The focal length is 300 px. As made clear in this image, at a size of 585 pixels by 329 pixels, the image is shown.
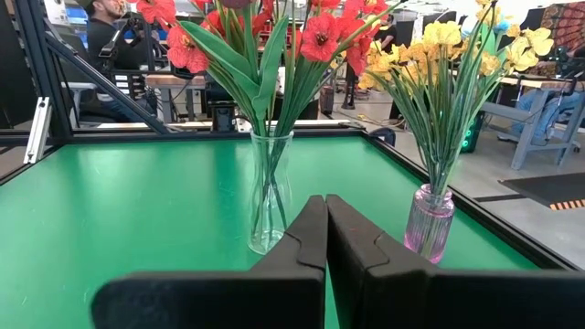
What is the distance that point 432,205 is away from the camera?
0.33 meters

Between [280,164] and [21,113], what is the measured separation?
406.4 cm

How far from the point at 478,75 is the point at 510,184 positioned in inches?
109.06

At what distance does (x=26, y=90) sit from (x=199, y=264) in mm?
4112

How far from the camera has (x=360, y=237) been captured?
0.236 ft

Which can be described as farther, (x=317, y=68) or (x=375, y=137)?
(x=375, y=137)

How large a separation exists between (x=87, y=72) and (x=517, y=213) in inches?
100.09

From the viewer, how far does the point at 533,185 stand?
2.49 metres

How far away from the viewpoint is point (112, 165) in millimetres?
567

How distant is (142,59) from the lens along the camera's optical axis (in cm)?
205.4

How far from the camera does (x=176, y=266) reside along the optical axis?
324mm

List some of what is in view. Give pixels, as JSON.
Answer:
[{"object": "person", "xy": [109, 22]}]

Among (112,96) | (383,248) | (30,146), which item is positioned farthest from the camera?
(112,96)

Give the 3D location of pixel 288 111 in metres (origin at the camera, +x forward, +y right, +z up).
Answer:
(0.285, -0.003, 0.048)

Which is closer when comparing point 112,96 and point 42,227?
point 42,227

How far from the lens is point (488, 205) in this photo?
2.15 metres

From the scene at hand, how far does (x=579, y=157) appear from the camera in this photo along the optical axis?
314.0cm

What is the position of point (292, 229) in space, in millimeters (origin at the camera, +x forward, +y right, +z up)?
(76, 0, -18)
